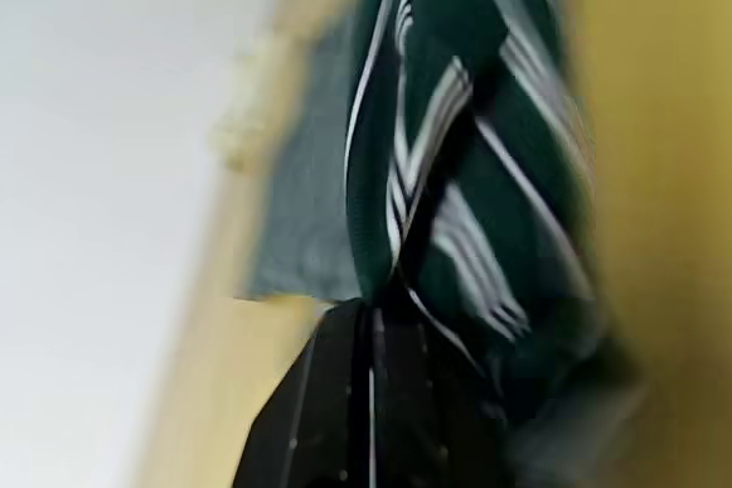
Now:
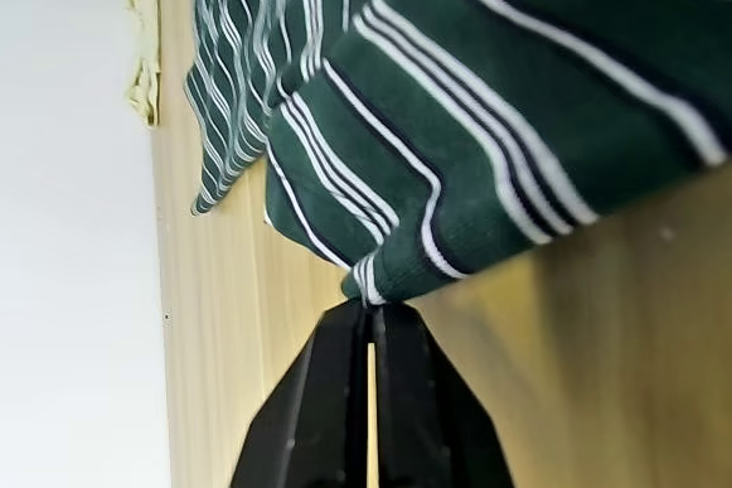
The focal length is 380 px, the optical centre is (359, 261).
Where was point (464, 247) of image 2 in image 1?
moved
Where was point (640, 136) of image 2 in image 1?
moved
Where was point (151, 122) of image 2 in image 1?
[236, 169]
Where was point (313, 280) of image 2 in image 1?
hidden
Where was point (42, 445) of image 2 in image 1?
[21, 469]
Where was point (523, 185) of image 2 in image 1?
moved
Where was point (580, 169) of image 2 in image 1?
moved
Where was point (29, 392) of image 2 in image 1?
[27, 408]
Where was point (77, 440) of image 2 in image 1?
[57, 473]
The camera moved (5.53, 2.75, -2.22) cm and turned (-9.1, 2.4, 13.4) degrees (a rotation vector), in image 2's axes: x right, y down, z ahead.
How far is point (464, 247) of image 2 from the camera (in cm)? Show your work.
Same point in image 1: it moved, so can't triangulate
Estimated depth ≈ 8.3 cm
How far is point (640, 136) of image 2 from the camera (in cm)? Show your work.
Same point in image 1: it moved, so can't triangulate
Estimated depth ≈ 6.5 cm
